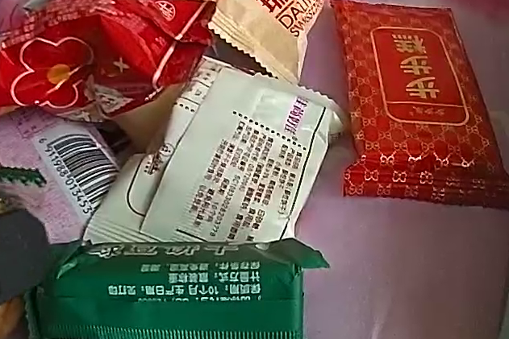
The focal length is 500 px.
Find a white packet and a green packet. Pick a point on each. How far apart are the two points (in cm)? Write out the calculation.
White packet: at (239, 163), depth ≈ 14.6 cm
Green packet: at (179, 328), depth ≈ 11.6 cm
Offset in the image plane ≈ 4.6 cm
Depth offset = 14.6 − 11.6 = 3.0 cm
Straight-line distance = √(offset in the image plane² + depth offset²) = √(4.6² + 3.0²) = 5.5 cm
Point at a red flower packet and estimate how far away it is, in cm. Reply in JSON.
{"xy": [86, 59], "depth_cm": 13.2}
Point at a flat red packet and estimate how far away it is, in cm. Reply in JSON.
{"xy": [421, 107], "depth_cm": 16.3}
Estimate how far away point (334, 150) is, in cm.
17.0
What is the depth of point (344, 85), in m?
0.184
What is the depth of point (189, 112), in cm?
15.1
